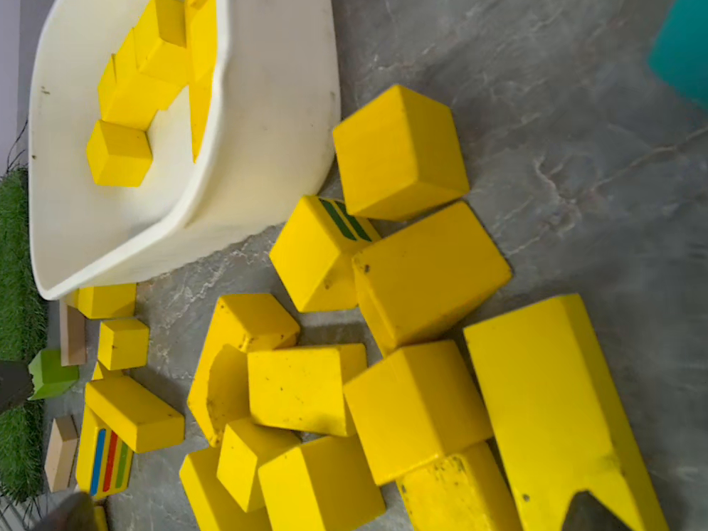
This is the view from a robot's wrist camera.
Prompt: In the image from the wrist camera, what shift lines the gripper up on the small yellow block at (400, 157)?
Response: right by 0.021 m / up by 0.048 m

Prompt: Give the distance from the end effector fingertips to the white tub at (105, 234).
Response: around 0.300 m

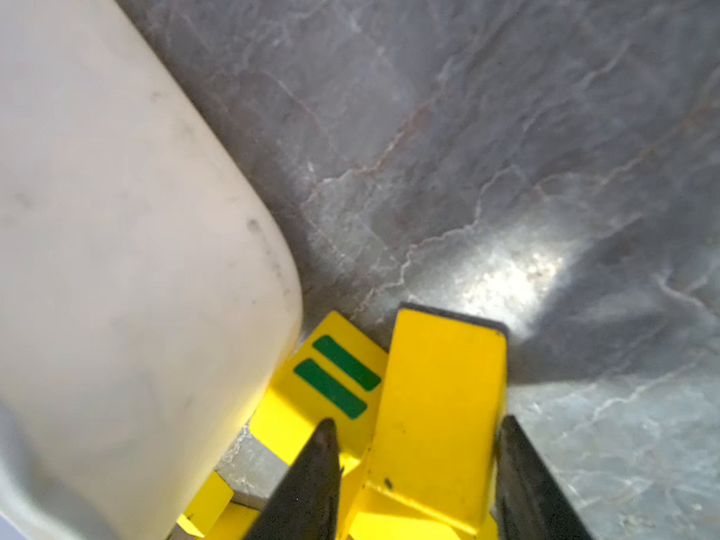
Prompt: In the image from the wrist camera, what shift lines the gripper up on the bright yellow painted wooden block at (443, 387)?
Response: right by 0.007 m / up by 0.015 m

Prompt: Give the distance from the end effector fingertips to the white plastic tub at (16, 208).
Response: around 0.087 m

